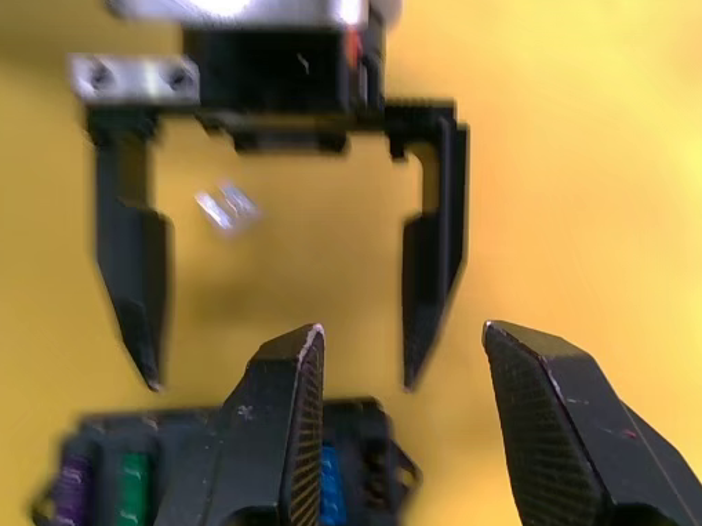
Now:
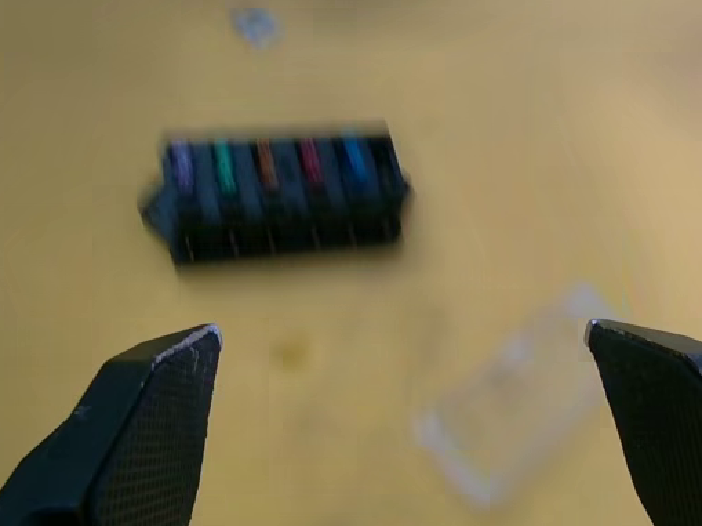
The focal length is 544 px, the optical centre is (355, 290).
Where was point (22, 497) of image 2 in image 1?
on the gripper
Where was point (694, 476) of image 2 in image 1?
on the gripper
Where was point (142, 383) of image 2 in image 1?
on the gripper
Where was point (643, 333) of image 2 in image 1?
on the gripper
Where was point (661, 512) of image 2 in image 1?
on the gripper
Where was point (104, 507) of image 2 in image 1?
on the gripper
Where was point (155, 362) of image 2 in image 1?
on the gripper
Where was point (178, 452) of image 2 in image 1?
on the gripper
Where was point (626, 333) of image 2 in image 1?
on the gripper
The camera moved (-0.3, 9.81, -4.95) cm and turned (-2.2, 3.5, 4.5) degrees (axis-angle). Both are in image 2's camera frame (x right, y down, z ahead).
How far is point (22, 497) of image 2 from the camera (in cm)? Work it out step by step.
Match in image 1: it moves with the camera, so can't triangulate
Estimated depth: about 5.8 cm
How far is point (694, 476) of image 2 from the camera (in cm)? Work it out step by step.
Match in image 1: it moves with the camera, so can't triangulate
Estimated depth: about 7.2 cm
